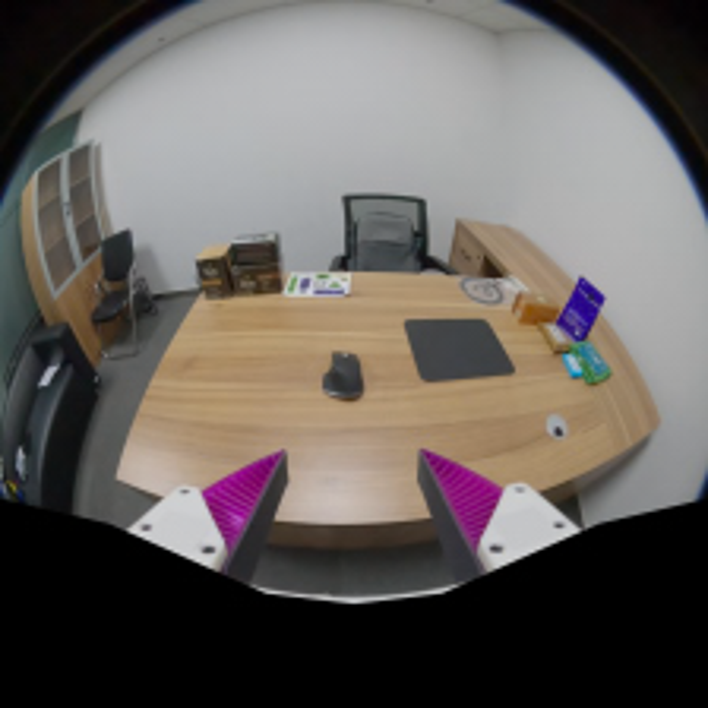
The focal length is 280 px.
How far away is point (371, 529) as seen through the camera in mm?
397

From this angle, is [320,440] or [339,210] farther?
[339,210]

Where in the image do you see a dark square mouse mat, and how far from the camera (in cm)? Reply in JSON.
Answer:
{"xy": [456, 342], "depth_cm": 66.1}

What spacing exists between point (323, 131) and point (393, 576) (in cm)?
233.9

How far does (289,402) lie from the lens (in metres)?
0.53

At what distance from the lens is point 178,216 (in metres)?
1.60

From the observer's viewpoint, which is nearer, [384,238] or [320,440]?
[320,440]

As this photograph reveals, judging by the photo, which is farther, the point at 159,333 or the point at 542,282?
the point at 159,333

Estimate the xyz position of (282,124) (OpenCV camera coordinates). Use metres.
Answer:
(-0.453, -1.442, 1.243)

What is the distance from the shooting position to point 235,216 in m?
1.69

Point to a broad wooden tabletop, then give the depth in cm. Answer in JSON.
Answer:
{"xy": [254, 396], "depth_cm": 53.4}

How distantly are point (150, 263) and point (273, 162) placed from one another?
139.2cm

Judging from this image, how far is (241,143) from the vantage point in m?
1.30

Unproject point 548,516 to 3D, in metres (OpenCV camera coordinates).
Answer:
(0.073, 0.062, 0.069)

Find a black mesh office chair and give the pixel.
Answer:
(384, 232)

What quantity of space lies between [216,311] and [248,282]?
0.415 feet

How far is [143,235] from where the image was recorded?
1.63 meters

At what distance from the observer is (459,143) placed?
133.6cm

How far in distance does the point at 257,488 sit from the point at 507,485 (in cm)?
46.7

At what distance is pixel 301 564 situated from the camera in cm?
82.4
